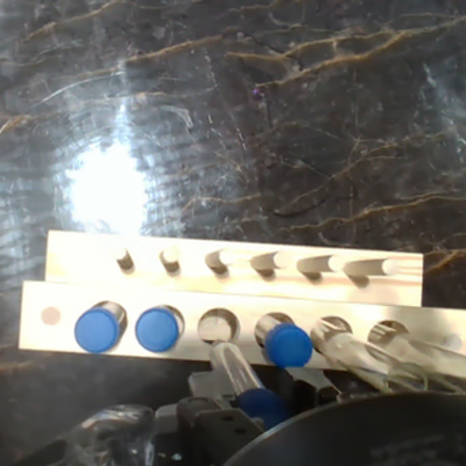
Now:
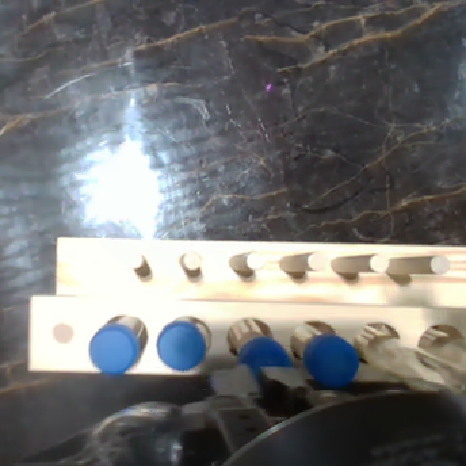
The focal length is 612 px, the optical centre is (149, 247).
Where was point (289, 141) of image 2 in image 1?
[263, 151]
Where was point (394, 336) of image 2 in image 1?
[348, 330]
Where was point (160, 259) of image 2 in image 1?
[142, 254]
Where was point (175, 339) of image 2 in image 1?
[152, 324]
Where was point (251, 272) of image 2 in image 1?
[224, 269]
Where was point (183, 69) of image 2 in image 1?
[170, 80]
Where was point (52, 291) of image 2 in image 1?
[41, 279]
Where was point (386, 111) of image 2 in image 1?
[352, 127]
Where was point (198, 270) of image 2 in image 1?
[176, 264]
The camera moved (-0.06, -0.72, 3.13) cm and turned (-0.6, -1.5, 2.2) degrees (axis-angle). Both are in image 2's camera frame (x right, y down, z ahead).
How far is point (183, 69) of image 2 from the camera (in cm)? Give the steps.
In image 1: (170, 80)
Lens distortion: small
With the camera's turn undone = (170, 80) rotated by (0.6, 1.5, -2.2) degrees = (180, 72)
Disparity in x = 180 - 183 = -3 px, too small to triangulate
Depth: about 36.5 cm
